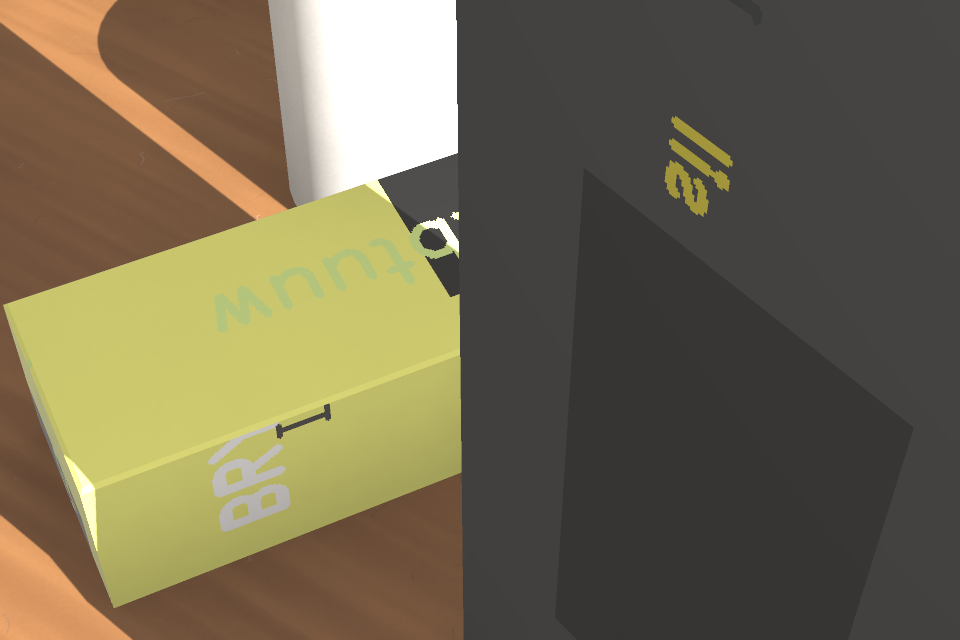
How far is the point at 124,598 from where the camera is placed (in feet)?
1.087

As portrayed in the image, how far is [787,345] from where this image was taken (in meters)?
0.181

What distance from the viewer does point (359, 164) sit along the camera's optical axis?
1.220 ft

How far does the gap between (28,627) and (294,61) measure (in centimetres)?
12.3

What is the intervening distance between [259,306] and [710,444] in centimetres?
14.5

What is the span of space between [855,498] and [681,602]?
0.050 m

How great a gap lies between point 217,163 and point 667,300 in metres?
0.232

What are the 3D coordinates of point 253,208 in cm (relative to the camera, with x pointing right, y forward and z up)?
(-5.1, 40.1, 2.5)

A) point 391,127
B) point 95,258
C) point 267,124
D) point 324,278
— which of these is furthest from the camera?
point 267,124

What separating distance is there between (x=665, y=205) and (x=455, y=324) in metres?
0.145

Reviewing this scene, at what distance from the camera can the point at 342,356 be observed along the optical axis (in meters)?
0.323

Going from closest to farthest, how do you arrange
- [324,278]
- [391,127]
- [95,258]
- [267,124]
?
[324,278]
[391,127]
[95,258]
[267,124]

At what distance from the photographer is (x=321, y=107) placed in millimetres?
363

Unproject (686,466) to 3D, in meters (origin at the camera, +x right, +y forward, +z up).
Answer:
(0.025, 0.211, -0.017)

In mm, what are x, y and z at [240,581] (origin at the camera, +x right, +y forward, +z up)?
(-46, 337, -50)

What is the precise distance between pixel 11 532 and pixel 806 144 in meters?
0.226

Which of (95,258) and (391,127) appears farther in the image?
(95,258)

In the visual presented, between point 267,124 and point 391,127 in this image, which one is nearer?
point 391,127

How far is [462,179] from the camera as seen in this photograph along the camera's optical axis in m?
0.218

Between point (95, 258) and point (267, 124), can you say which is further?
point (267, 124)

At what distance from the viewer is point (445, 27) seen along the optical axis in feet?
1.141

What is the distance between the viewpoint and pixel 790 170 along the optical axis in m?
0.166

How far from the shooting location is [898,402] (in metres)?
0.171
